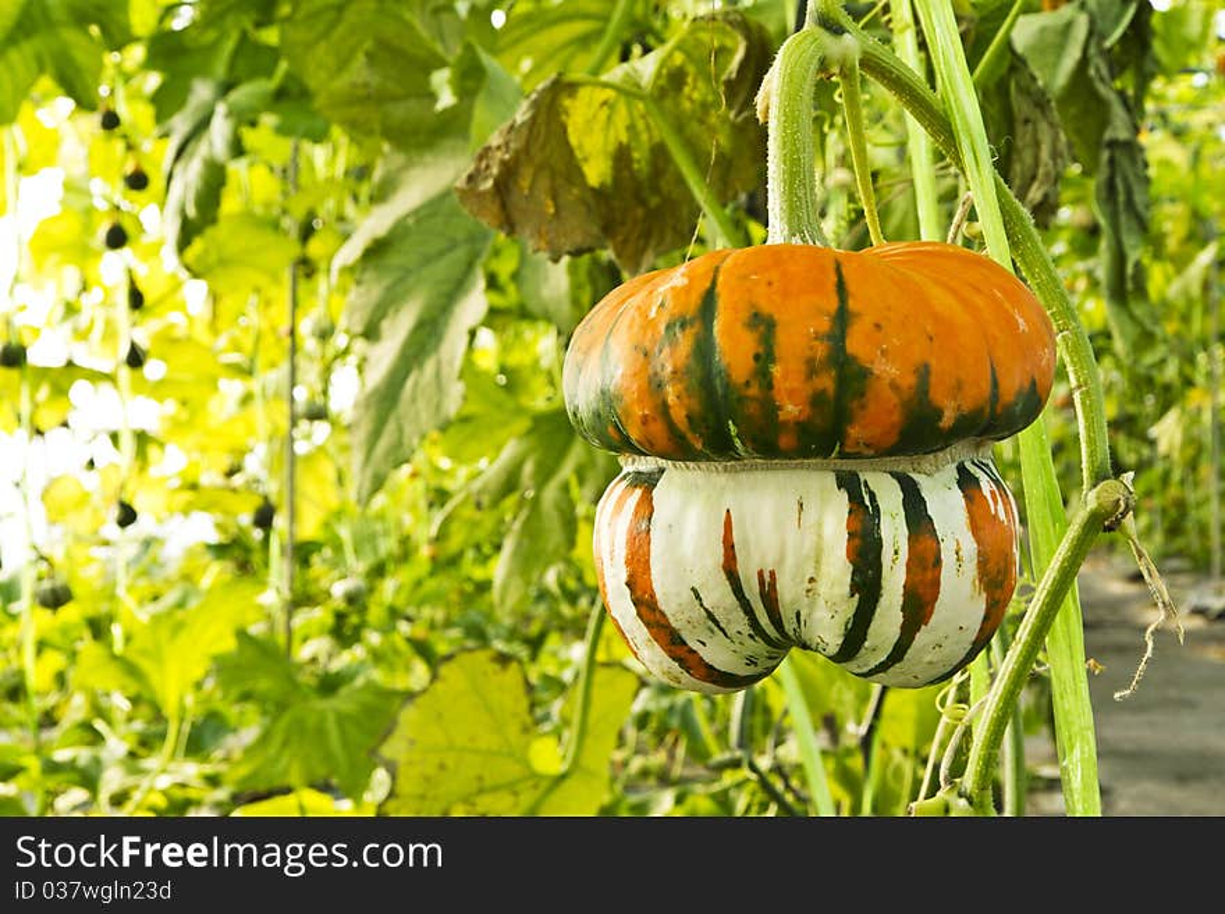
Please work out how wide the turban squash seen at (809, 455) is.
A) 1 inch B) 7 inches C) 4 inches D) 2 inches
B)
